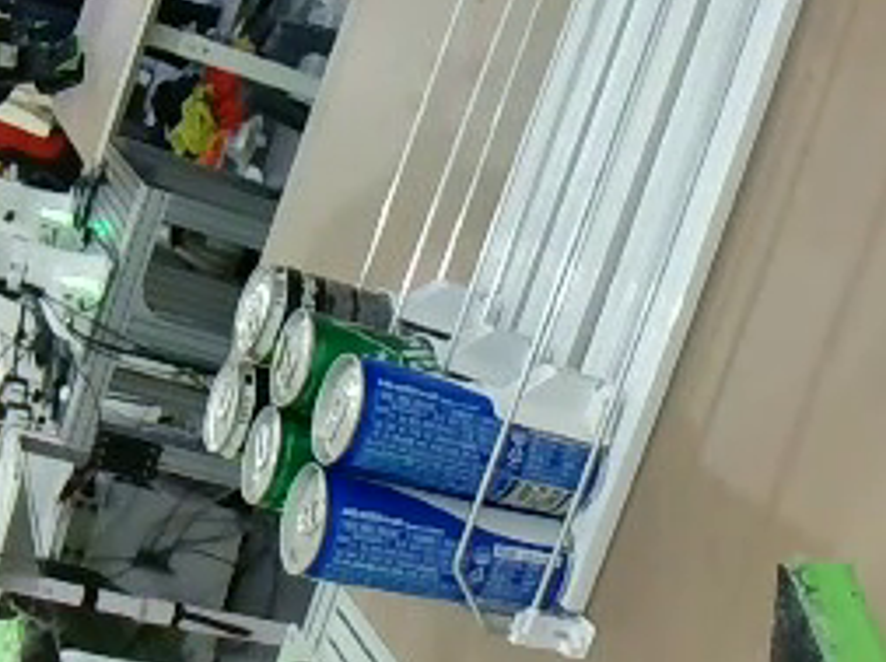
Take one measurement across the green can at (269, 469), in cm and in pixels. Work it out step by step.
Actual span ~ 4.9 cm
Opposite edges: (254, 506), (291, 419)
Span in the image = sqrt((291 - 254)**2 + (506 - 419)**2) = 95 px
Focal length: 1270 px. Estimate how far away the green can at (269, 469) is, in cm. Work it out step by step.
Depth = focal length * actual span / span in the image = 1270 * 4.9 / 95 = 65.5 cm
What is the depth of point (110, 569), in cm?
340.8
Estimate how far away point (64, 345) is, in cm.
280.2
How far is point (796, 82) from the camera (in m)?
0.567
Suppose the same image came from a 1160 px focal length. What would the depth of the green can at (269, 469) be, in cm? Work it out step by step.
Depth = focal length * actual span / span in the image = 1160 * 4.9 / 95 = 59.8 cm
